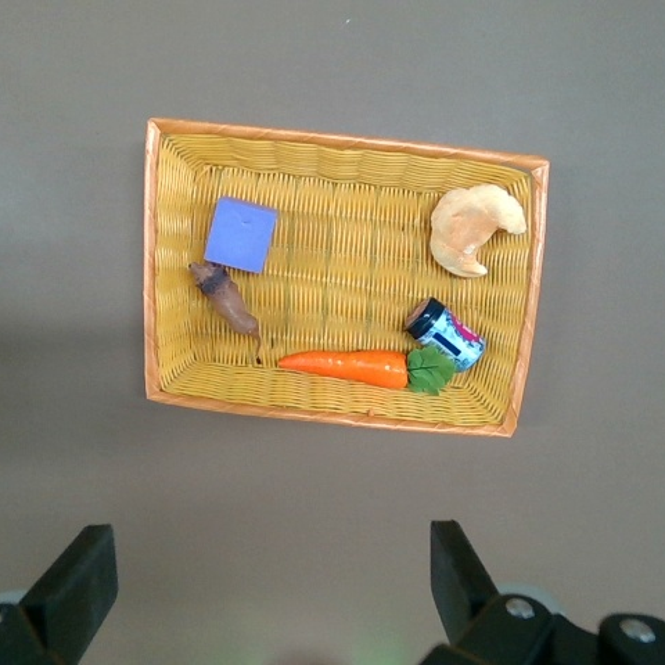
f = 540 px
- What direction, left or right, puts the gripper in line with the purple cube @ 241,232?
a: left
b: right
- a: left
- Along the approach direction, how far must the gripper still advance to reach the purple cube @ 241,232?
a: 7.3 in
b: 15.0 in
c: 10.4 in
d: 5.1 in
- b: 15.0 in
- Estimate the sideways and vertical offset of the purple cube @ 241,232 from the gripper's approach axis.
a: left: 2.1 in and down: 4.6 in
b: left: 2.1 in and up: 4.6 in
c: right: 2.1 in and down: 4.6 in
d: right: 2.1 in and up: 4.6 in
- b: left: 2.1 in and up: 4.6 in
